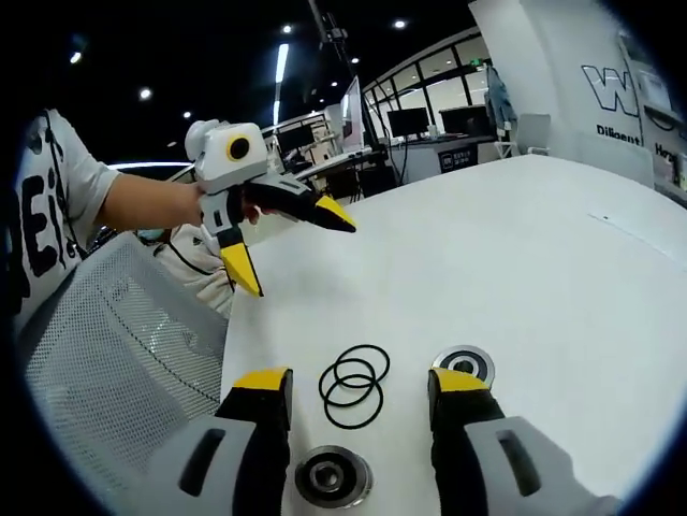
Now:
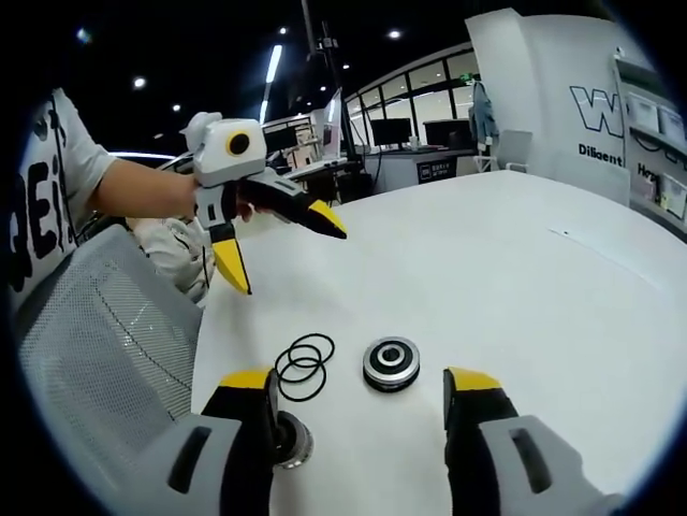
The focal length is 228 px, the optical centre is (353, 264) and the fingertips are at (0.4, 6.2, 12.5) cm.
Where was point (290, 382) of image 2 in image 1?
[339, 406]
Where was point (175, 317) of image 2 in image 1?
[199, 330]
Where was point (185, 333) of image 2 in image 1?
[211, 347]
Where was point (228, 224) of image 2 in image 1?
[235, 228]
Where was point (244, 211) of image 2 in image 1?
[250, 214]
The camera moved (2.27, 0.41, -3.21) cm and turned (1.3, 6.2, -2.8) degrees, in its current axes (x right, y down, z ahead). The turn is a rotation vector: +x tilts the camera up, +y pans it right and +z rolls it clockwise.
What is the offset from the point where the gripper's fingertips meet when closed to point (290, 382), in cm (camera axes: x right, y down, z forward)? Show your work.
Match in image 1: (339, 406)
Lens distortion: too large to triangulate
Depth ≈ 16.5 cm
Right of the camera ≈ -5.2 cm
Down from the camera ≈ 9.7 cm
From the fingertips = (right, down, depth) − fingertips = (-5.2, 9.7, 16.5) − (0.4, 6.2, 12.5) = (-5.6, 3.5, 4.0) cm
Would the fingertips close on that exact spot? no
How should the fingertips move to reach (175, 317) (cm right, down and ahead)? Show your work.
Match in image 1: (199, 330)
Lens distortion: too large to triangulate
Depth ≈ 22.7 cm
Right of the camera ≈ -23.6 cm
Down from the camera ≈ 7.1 cm
From the fingertips = (right, down, depth) − fingertips = (-23.6, 7.1, 22.7) − (0.4, 6.2, 12.5) = (-24.0, 0.9, 10.2) cm
Would the fingertips close on that exact spot? no
